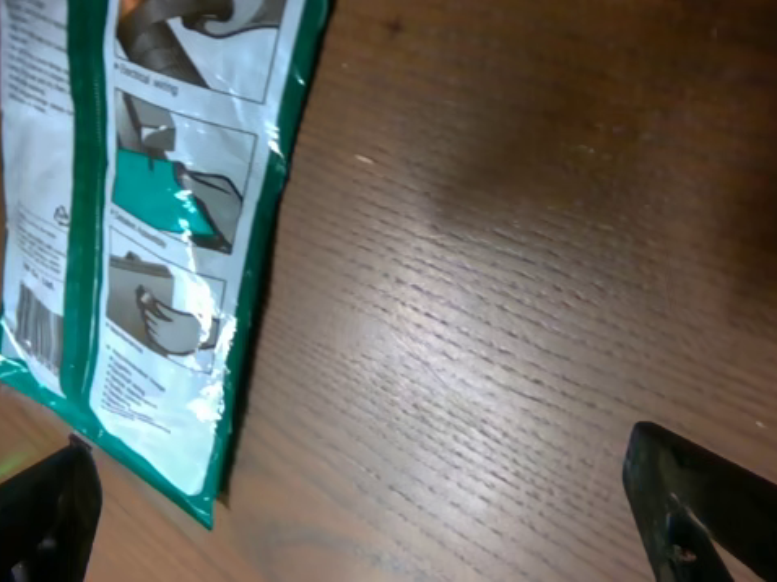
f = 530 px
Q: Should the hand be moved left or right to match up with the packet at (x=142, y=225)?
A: left
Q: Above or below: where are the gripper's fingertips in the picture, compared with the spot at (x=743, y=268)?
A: below
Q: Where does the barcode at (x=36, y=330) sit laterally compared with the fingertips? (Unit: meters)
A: left 0.138 m
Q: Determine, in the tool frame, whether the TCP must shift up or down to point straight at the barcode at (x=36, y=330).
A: down
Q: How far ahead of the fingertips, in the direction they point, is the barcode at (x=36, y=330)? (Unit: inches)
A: 5.1 in
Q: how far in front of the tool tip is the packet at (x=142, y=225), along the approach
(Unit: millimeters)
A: 96 mm
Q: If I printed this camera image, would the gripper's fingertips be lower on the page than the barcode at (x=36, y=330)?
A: yes
